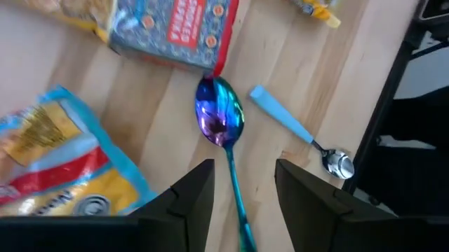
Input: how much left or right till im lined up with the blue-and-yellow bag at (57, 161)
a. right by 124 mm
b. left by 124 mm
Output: b. left by 124 mm
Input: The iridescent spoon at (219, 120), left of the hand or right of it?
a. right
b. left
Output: b. left
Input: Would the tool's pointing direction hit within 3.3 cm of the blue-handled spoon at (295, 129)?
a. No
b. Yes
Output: a. No
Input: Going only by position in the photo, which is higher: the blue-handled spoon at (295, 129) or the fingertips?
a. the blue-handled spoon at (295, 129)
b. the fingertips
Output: a. the blue-handled spoon at (295, 129)
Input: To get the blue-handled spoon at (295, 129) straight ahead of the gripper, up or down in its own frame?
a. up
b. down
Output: b. down
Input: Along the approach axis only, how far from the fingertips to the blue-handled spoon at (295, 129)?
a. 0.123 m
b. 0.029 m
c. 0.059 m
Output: a. 0.123 m
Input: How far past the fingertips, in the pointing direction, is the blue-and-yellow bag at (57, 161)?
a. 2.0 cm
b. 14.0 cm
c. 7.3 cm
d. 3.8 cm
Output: d. 3.8 cm
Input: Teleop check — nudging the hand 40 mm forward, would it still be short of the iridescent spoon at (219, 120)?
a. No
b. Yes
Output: b. Yes
